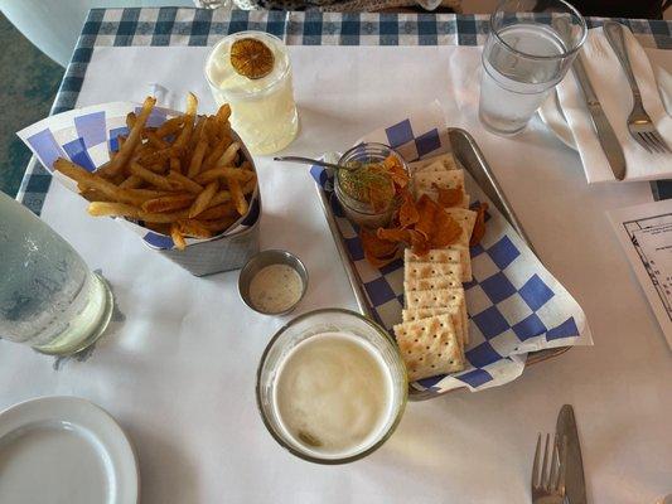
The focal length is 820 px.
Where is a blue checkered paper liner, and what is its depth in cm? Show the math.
Pixel: (494, 287)
Endpoints: (363, 139), (532, 350)
Apparent size = sqrt((532 - 363)^2 + (350 - 139)^2) = 270 px
Actual size: about 24.6 cm
Distance = focal length * actual size / apparent size = 820 * 24.6 / 270 = 74.7 cm
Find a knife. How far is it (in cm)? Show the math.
Pixel: (600, 121)
Endpoints: (576, 56), (623, 178)
Apparent size = sqrt((623 - 576)^2 + (178 - 56)^2) = 131 px
Actual size: about 13.1 cm
Distance = focal length * actual size / apparent size = 820 * 13.1 / 131 = 82.0 cm
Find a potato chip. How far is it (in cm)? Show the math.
Pixel: (479, 226)
Endpoints: (473, 246), (484, 203)
Apparent size = sqrt((484 - 473)^2 + (246 - 203)^2) = 44 px
Actual size: about 4.2 cm
Distance = focal length * actual size / apparent size = 820 * 4.2 / 44 = 78.3 cm
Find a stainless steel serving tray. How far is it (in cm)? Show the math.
Pixel: (493, 193)
Endpoints: (410, 397), (478, 148)
Apparent size = sqrt((478 - 410)^2 + (397 - 148)^2) = 258 px
Actual size: about 25.5 cm
Distance = focal length * actual size / apparent size = 820 * 25.5 / 258 = 81.0 cm
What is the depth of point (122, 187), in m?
0.676
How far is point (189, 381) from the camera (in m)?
0.738
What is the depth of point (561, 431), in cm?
70.2
